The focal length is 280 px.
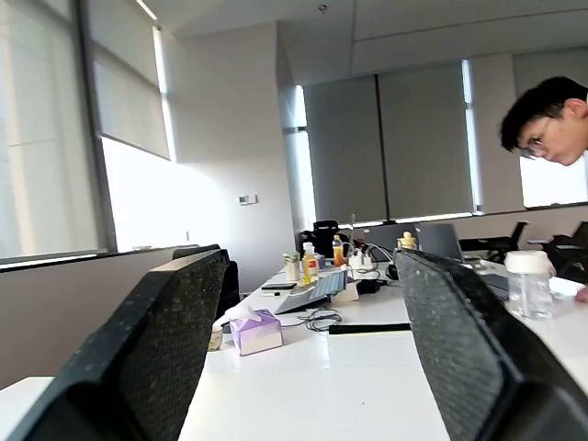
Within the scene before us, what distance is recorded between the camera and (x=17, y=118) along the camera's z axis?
125.1cm

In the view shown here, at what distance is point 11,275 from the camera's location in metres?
1.028

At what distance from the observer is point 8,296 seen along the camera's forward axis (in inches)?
39.66

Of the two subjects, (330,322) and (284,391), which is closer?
(284,391)

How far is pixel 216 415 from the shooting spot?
0.403 metres

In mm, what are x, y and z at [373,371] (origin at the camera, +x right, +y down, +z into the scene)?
(120, 231, 483)

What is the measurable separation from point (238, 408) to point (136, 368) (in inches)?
17.05

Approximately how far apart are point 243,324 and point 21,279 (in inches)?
41.59

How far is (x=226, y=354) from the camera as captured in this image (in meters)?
0.604

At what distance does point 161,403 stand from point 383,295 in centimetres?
96.4

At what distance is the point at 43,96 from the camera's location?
1381mm

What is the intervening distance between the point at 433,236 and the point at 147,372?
39.36 inches

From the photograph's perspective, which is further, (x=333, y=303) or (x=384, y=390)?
(x=333, y=303)

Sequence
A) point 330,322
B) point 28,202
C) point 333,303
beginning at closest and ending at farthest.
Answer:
point 330,322 < point 333,303 < point 28,202

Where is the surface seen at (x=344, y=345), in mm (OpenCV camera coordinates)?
(86, 229, 594)

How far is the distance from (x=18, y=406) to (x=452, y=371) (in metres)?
0.691

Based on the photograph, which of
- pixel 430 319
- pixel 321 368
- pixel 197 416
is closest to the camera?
pixel 430 319

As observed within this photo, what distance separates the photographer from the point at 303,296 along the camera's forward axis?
0.945m

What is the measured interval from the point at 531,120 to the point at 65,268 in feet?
6.107

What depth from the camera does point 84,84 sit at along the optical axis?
1630 millimetres

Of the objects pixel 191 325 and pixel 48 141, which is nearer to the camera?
pixel 191 325

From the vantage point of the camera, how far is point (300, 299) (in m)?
0.903

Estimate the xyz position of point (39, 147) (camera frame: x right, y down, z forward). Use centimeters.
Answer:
(-128.2, -44.0, 134.0)
